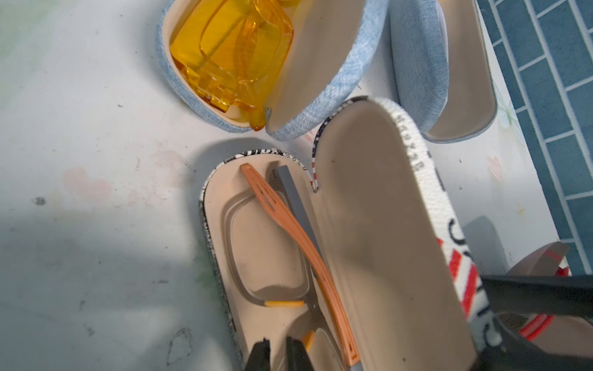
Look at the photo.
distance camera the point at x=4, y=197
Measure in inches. 3.3 in
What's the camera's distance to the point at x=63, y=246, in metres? 0.089 m
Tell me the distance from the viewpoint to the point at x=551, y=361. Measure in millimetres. 76 mm
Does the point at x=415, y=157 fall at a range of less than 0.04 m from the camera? No
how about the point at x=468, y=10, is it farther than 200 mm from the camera Yes
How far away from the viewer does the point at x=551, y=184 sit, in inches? 18.5 in
